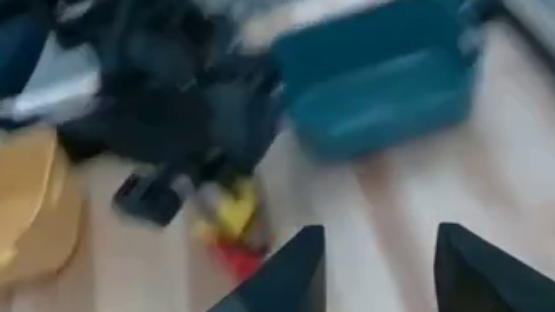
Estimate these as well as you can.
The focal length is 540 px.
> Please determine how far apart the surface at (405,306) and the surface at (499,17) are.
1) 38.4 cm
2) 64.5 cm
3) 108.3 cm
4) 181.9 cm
1
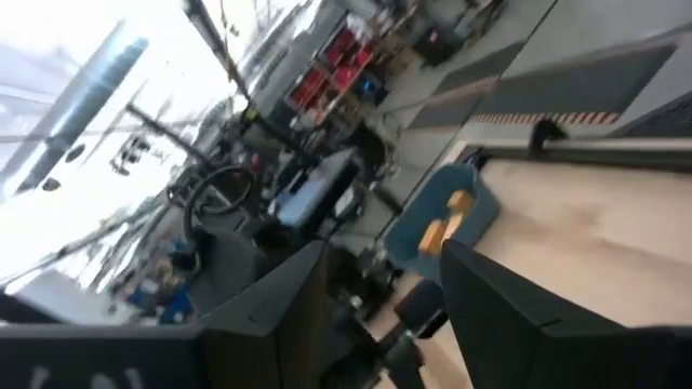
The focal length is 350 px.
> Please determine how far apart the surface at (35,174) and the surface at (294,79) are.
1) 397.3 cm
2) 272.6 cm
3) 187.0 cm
2
